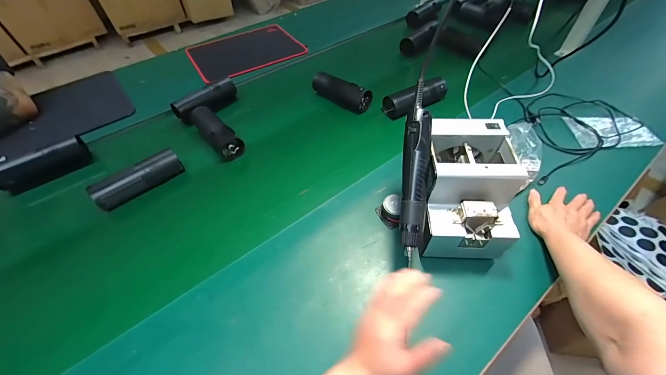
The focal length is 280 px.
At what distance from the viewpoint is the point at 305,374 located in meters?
0.39

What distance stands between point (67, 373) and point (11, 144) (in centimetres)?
65.1

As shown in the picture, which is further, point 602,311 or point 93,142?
point 93,142

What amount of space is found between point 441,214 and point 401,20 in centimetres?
88.9

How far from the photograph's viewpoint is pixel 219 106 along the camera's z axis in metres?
0.77

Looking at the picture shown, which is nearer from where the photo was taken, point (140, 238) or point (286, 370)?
point (286, 370)

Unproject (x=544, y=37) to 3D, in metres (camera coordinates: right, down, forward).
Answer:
(0.654, -0.463, 0.875)

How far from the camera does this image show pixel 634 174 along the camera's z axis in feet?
1.95

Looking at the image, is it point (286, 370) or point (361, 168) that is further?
point (361, 168)

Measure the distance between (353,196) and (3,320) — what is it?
2.475 feet

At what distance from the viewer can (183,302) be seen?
433mm

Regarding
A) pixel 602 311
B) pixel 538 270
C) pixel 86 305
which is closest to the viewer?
pixel 602 311

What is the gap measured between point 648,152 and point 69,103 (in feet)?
4.66

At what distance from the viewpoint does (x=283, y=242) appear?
0.50 meters

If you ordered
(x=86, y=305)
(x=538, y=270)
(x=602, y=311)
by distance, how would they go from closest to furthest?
(x=602, y=311) → (x=538, y=270) → (x=86, y=305)

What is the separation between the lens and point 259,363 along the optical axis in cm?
40.3

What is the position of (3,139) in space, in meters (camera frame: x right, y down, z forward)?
(-0.823, -0.120, 0.707)

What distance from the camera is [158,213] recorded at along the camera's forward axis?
687 millimetres

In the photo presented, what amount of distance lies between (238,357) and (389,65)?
86.2 cm

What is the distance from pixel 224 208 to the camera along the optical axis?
0.71 m

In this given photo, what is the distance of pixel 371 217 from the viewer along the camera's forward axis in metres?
0.52

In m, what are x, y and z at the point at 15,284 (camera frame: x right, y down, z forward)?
(-0.642, 0.195, 0.572)

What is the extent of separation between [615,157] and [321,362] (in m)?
0.73
